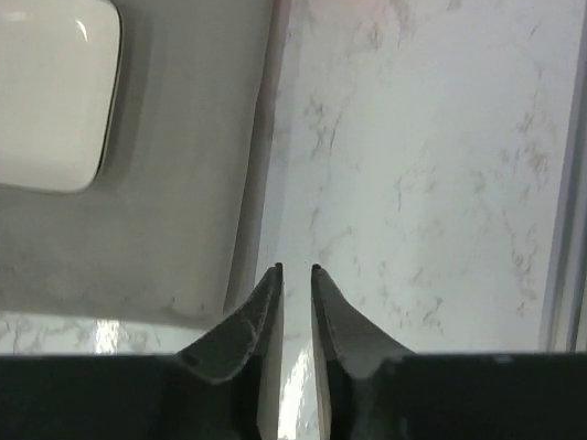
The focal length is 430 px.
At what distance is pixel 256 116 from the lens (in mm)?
357

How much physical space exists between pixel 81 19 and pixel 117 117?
0.08m

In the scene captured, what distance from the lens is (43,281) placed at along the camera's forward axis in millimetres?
348

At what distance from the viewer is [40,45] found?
341 millimetres

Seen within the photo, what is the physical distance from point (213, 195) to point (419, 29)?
22.2 cm

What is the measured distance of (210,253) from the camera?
1.143 feet

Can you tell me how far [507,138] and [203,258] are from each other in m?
0.27

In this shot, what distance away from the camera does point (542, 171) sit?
0.35 m

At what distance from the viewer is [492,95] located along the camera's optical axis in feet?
1.17

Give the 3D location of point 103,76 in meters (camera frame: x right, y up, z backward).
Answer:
(-0.146, 0.110, -0.332)

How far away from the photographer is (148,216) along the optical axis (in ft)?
1.15

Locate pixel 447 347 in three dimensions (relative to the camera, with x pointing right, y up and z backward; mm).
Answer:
(126, -105, -350)

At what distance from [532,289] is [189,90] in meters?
0.33

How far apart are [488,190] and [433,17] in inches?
6.05

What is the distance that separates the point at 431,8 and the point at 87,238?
1.127 feet

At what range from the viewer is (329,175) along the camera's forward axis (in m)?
0.36

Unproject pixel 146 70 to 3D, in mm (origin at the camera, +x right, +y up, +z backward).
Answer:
(-120, 123, -354)

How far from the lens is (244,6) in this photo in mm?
355
